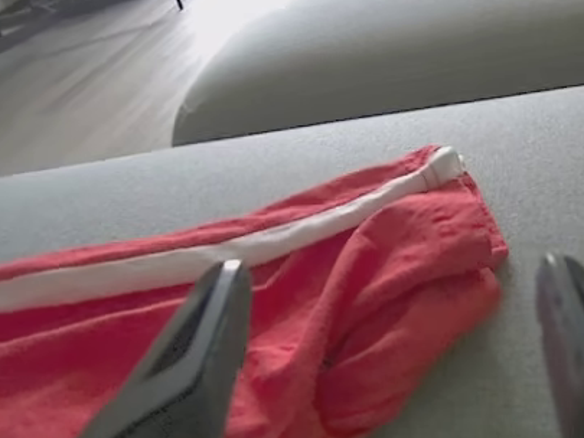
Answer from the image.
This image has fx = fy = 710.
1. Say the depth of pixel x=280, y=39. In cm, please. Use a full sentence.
Looking through the camera, pixel x=280, y=39 is about 72.4 cm away.
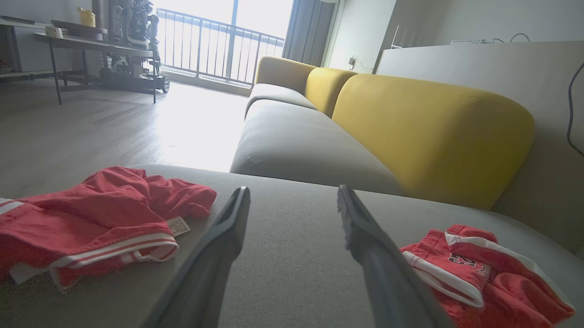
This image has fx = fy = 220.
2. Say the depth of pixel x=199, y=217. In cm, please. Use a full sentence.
Looking through the camera, pixel x=199, y=217 is about 30.5 cm away.
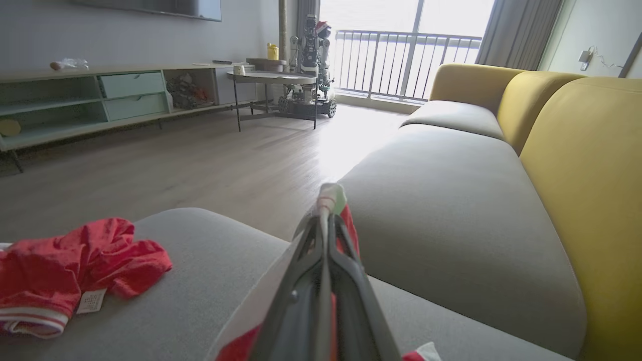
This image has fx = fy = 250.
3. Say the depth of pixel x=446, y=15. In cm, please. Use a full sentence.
Looking through the camera, pixel x=446, y=15 is about 296.4 cm away.
